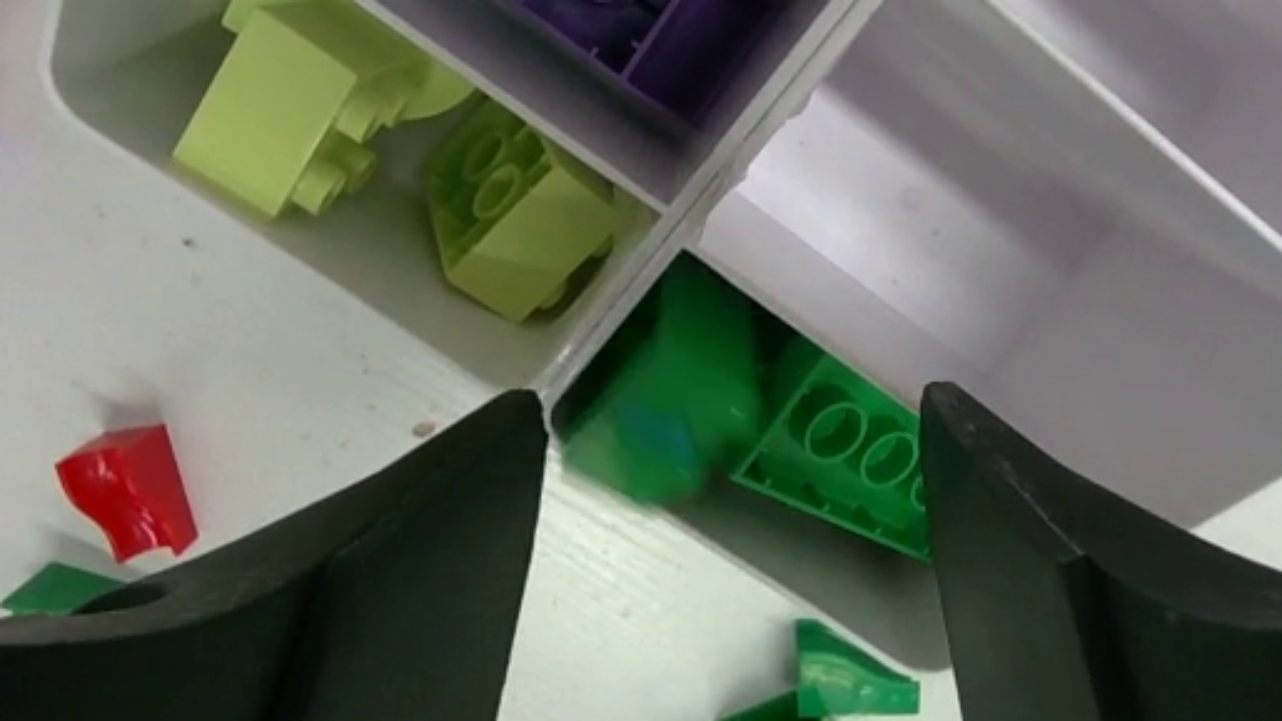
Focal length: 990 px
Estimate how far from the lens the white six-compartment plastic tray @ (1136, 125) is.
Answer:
Its depth is about 121 mm.
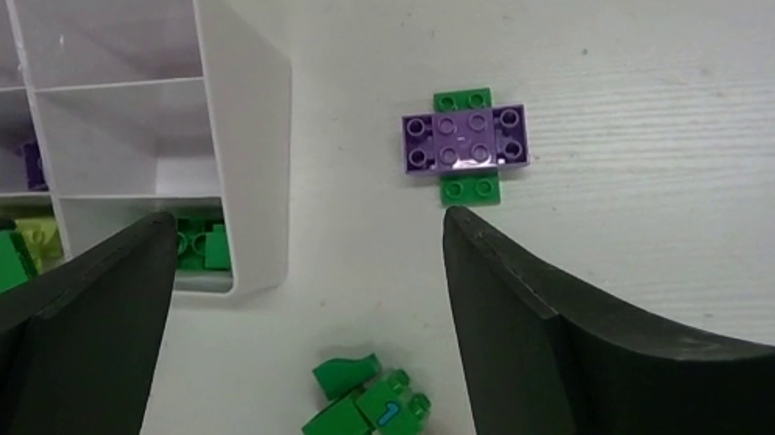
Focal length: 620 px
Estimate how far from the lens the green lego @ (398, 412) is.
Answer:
Its depth is about 306 mm.
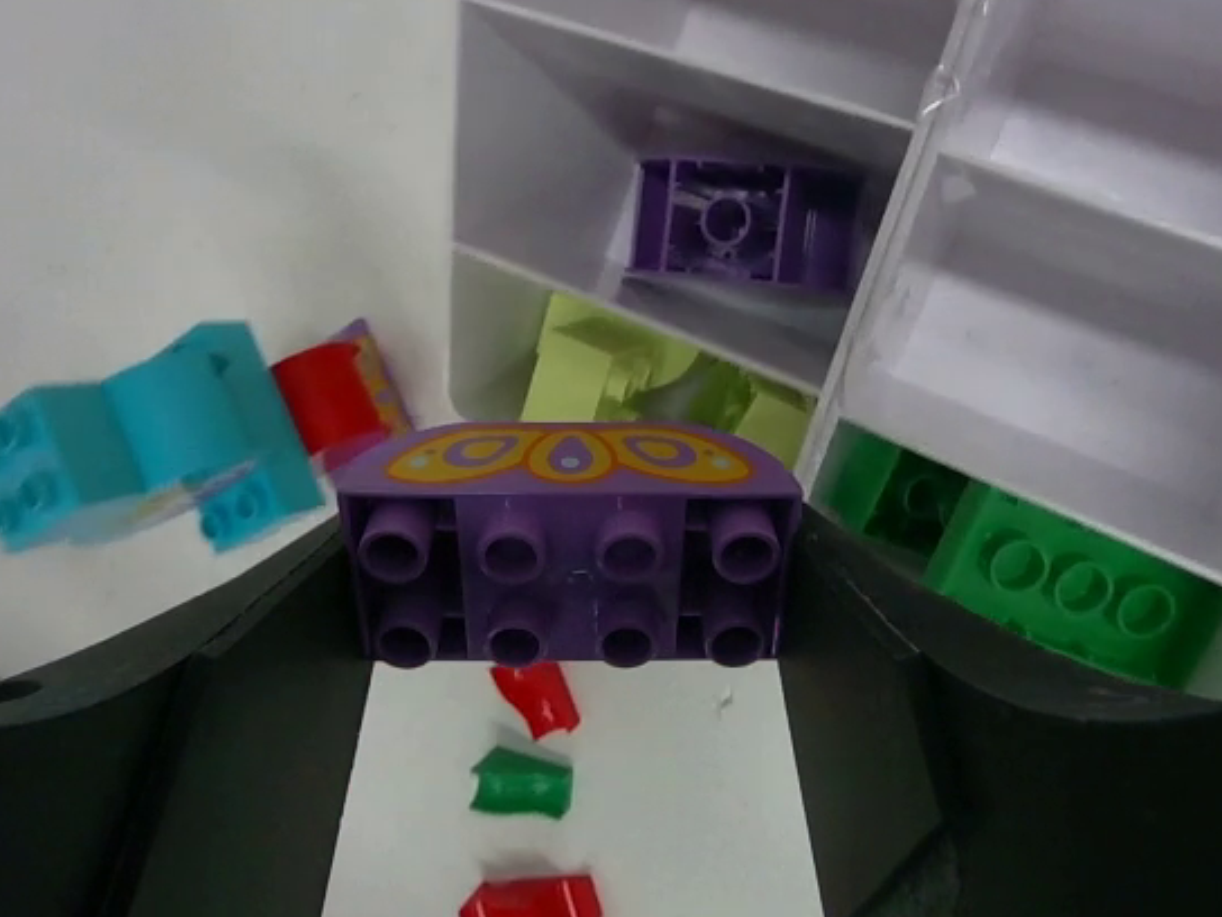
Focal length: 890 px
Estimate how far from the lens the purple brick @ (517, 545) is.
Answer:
Its depth is about 121 mm.
